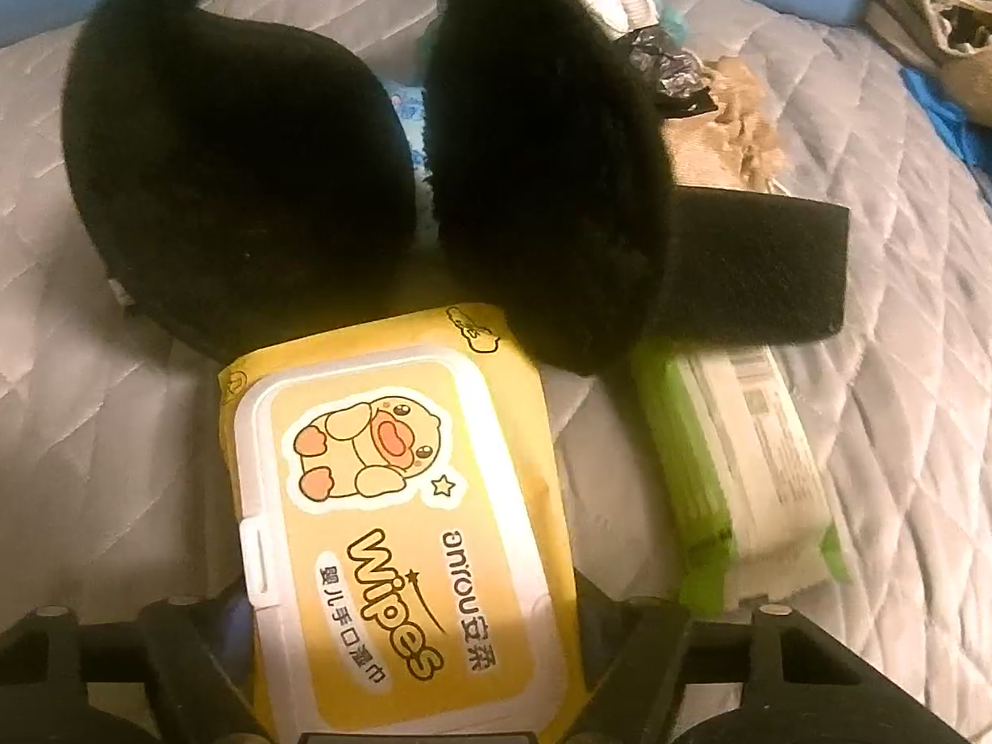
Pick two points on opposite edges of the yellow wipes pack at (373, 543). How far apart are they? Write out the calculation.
Real size ≈ 6.5 cm
Opposite edges: (243, 560), (565, 520)
Apparent size = sqrt((565 - 243)^2 + (560 - 520)^2) = 324 px
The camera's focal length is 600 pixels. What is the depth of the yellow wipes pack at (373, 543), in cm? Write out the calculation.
Depth = focal length * real size / apparent size = 600 * 6.5 / 324 = 12.0 cm
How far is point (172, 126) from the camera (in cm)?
11.4
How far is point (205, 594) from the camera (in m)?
0.156
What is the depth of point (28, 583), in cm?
15.3
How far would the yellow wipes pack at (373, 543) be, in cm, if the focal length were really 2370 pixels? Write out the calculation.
Depth = focal length * real size / apparent size = 2370 * 6.5 / 324 = 47.5 cm
